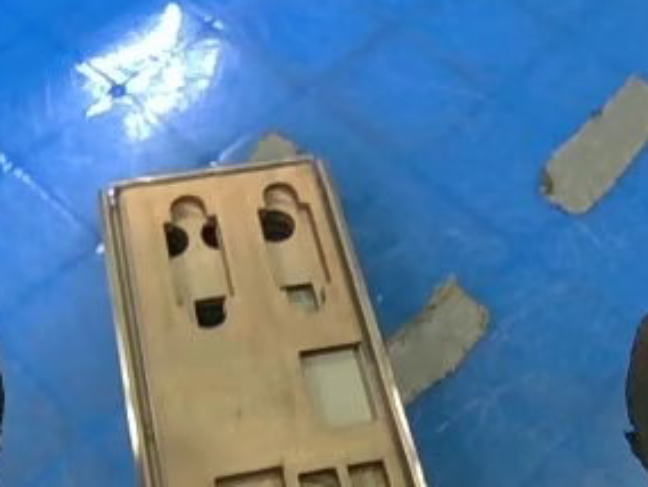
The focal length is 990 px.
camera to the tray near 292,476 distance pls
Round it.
around 17 centimeters

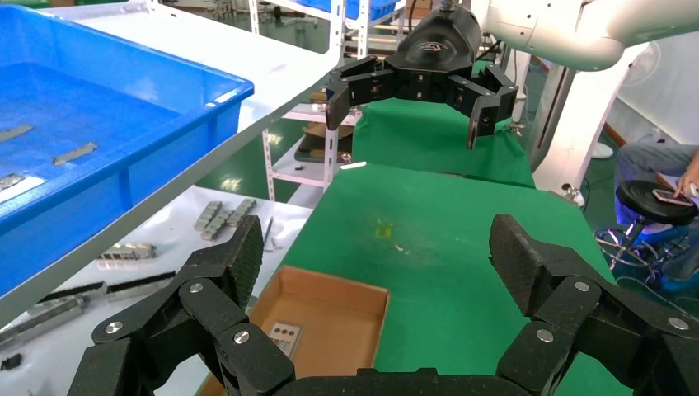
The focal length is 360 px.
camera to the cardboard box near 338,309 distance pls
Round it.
around 57 centimeters

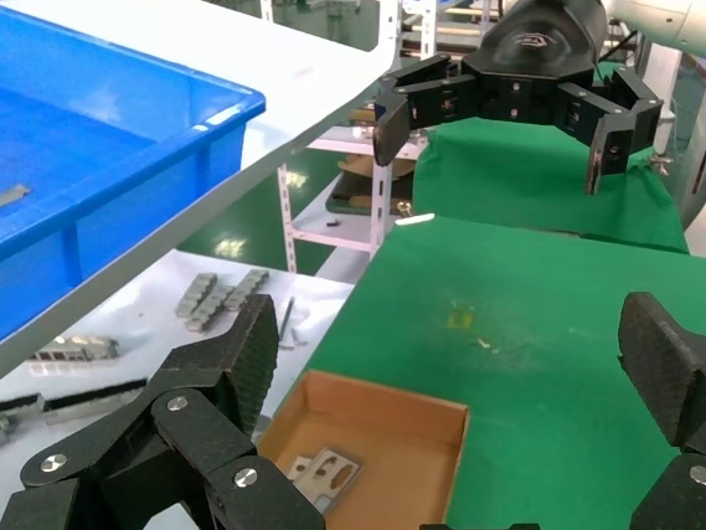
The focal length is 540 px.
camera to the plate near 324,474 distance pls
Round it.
around 53 centimeters

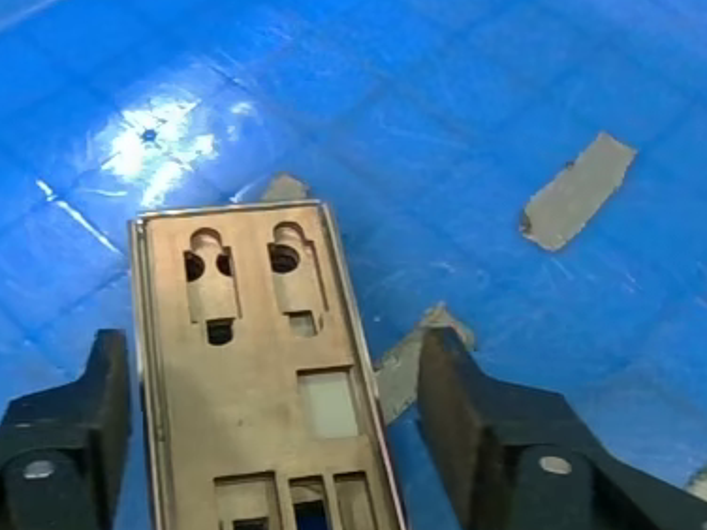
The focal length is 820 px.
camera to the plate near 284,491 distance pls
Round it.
around 15 centimeters

